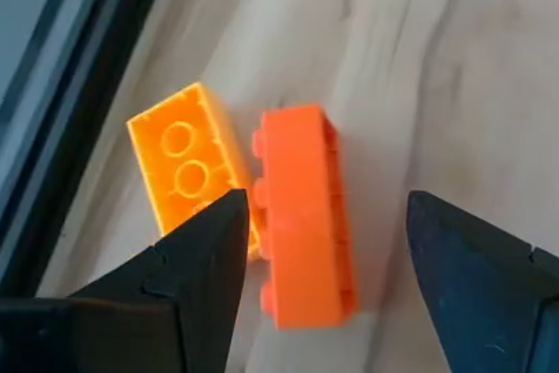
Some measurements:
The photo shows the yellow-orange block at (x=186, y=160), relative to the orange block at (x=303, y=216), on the left.
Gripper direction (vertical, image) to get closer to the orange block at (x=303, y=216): down.
